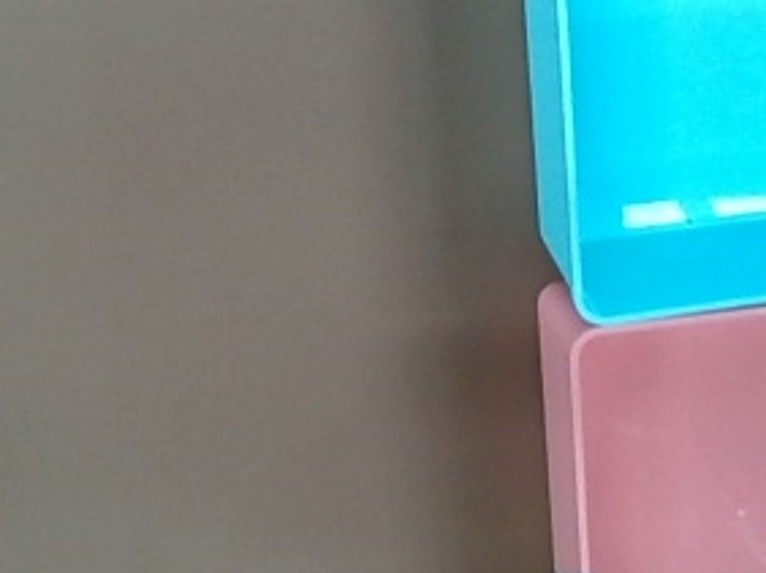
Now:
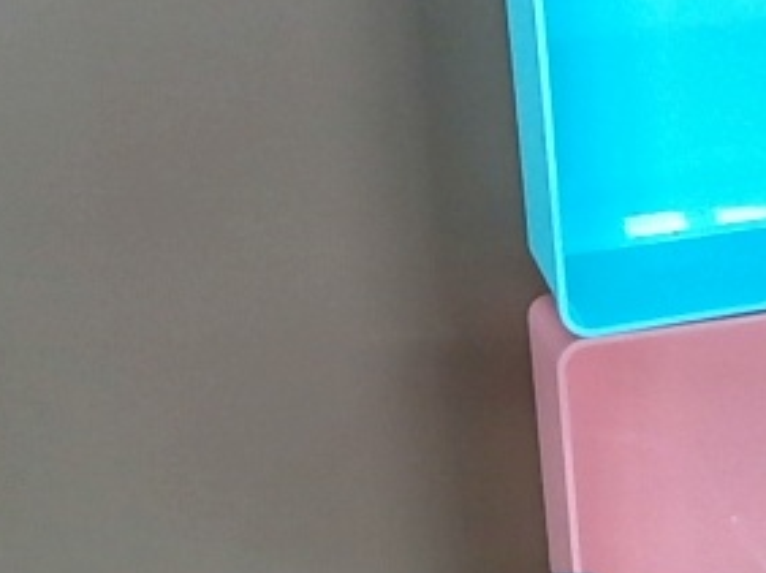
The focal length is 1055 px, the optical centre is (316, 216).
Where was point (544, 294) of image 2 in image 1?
[556, 281]
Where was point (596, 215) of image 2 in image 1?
[607, 202]
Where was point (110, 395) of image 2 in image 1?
[110, 377]
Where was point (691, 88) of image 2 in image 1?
[709, 74]
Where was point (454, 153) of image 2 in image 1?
[467, 136]
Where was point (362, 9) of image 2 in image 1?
out of view
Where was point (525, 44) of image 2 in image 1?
[544, 25]
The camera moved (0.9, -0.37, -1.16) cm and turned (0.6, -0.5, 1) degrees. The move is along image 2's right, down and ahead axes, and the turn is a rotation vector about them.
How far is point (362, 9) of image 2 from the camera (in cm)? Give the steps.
In image 1: out of view, so can't triangulate
Depth by eye ≈ 54.3 cm
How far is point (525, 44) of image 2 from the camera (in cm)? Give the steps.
In image 1: (544, 25)
Lens distortion: small
Without the rotation = (544, 25) rotated by (-0.6, 0.5, -1) degrees = (550, 32)
Parallax in x = 550 - 525 = 25 px
Pixels from centre = 550 - 316 = 234 px
Depth = (focal length * move right - pixels from centre * move ahead) / parallax = (1055 * 0.9 - 234 * (-1.16)) / 25 = (949.5 - (-271.44)) / 25 = 1220.94 / 25 = 48.8 cm
